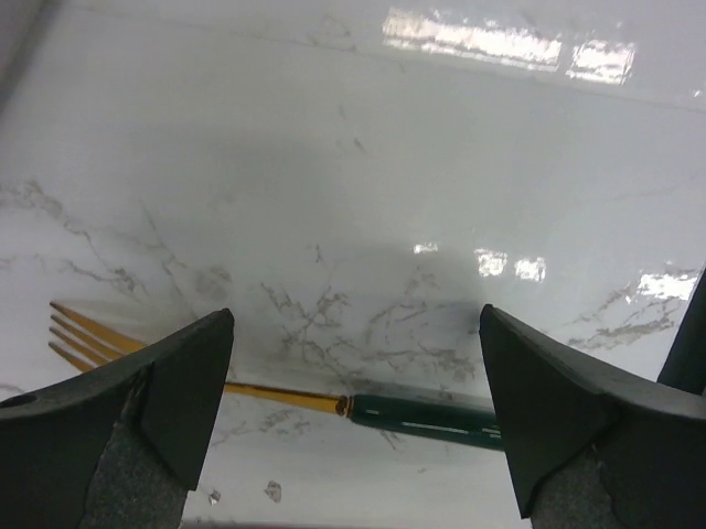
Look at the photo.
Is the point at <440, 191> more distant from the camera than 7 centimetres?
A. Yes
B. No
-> A
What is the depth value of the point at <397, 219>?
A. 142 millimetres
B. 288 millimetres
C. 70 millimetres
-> A
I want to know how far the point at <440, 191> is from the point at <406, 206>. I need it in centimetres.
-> 1.2 centimetres
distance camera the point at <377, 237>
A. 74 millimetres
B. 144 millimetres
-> B
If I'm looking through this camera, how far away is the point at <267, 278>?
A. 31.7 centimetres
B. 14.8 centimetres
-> B
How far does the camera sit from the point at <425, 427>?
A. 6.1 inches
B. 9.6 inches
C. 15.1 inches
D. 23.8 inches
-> A
